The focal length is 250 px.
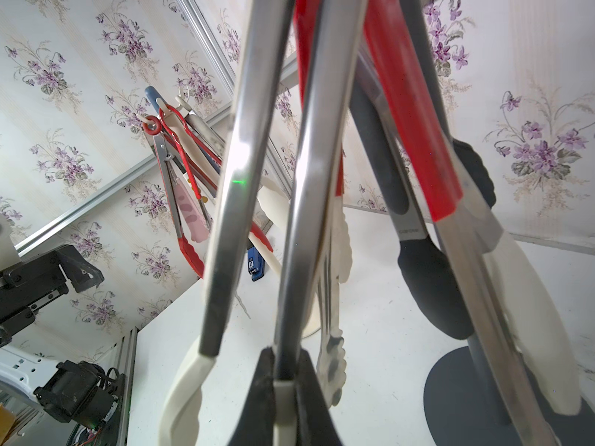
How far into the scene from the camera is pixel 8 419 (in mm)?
730

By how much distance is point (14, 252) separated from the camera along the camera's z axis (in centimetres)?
28.2

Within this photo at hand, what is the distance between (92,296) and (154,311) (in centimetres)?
19.0

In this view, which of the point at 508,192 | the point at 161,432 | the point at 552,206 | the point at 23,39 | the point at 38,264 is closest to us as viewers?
the point at 161,432

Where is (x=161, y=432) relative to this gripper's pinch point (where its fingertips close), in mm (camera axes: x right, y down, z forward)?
(-49, 26, 0)

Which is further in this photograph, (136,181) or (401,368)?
(136,181)

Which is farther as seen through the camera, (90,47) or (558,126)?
(90,47)

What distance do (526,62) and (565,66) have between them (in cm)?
3.8

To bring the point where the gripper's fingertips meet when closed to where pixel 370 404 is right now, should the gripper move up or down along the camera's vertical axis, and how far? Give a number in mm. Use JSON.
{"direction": "down", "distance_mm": 170}

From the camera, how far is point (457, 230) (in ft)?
0.31

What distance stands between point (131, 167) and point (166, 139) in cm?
55.4

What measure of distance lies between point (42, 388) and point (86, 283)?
1.004 ft

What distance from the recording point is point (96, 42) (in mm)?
672

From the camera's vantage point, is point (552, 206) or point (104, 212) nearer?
point (552, 206)

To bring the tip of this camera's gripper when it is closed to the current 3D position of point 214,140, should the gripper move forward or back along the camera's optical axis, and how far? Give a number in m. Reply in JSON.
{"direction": "forward", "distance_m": 0.244}

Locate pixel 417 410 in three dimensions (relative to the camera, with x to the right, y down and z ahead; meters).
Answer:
(0.141, 0.207, 0.305)

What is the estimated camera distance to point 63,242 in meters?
0.71

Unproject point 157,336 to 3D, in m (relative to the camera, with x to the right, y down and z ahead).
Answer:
(-0.412, 0.310, 0.717)

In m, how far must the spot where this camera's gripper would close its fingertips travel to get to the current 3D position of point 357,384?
0.32

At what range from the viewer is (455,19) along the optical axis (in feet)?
1.17

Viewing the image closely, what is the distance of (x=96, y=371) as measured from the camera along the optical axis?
548 millimetres

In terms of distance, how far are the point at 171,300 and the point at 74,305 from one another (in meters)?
0.28

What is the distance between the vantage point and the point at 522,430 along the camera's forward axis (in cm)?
11.5

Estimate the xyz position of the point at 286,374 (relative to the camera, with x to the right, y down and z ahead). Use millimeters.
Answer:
(-4, 43, 76)

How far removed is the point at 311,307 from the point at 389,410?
325mm

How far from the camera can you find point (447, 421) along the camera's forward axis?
0.28m

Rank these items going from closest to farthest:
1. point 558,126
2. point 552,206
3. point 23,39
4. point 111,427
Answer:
point 558,126 → point 552,206 → point 111,427 → point 23,39
